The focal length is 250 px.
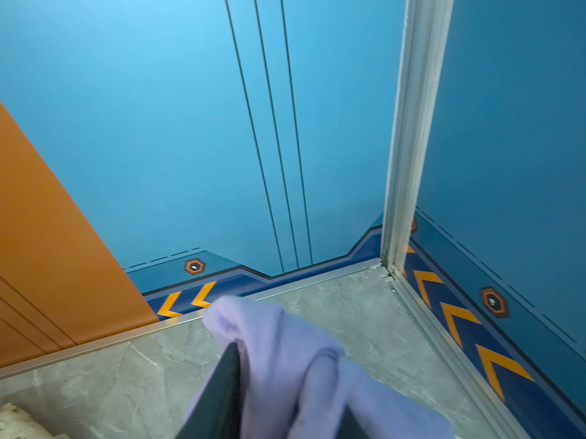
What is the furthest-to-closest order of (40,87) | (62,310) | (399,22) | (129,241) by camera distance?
(62,310), (129,241), (399,22), (40,87)

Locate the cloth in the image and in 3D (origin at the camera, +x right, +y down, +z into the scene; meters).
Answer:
(281,361), at (-0.004, 0.044, 0.084)

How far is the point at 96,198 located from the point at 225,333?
445mm

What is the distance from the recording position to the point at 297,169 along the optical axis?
47.2cm

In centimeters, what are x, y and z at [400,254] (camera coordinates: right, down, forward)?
(25.4, 7.7, 61.8)

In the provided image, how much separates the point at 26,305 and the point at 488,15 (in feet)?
2.97

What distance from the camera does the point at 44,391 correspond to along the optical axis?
0.47 meters

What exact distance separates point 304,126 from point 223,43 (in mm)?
171

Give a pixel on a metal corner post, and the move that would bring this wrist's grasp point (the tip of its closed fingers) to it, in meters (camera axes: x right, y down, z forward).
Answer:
[407, 152], offset (0.220, -0.166, 0.383)

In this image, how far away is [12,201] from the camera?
1.199 ft

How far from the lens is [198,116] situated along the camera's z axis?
375 mm

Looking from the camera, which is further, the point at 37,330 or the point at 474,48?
the point at 37,330

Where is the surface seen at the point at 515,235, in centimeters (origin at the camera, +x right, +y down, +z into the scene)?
(29.0, 1.9, 35.3)

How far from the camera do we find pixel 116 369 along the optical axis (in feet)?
1.61

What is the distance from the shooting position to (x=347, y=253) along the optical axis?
0.63m

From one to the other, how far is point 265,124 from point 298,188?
137mm

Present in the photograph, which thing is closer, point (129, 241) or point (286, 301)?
point (129, 241)

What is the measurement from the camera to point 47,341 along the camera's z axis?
21.38 inches

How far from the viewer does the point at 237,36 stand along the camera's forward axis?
334mm
